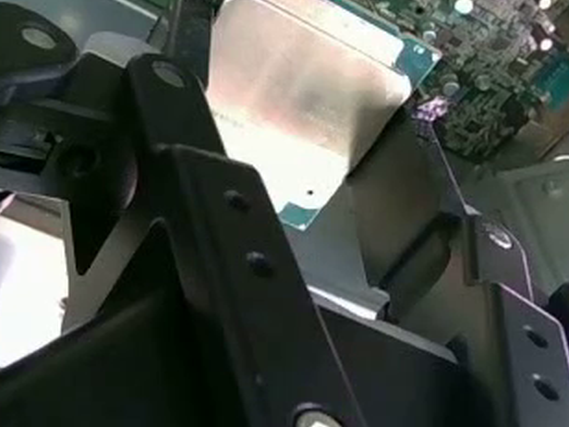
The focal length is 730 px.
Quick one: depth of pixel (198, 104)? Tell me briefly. About 10.6 centimetres.
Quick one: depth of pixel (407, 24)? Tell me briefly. About 33.6 centimetres.
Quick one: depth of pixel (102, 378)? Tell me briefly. About 6.8 centimetres.
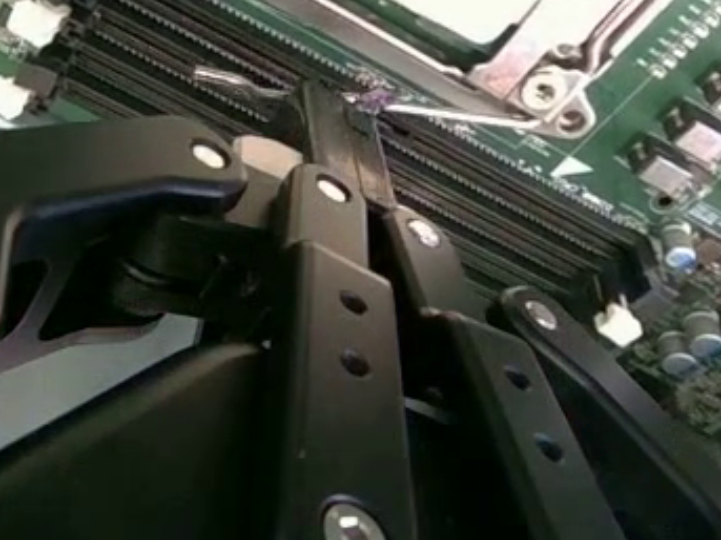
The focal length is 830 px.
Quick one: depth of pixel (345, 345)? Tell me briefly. About 8.6 centimetres.
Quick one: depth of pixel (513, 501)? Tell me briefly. About 8.1 centimetres.
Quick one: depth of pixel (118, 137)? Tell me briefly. About 10.3 centimetres.
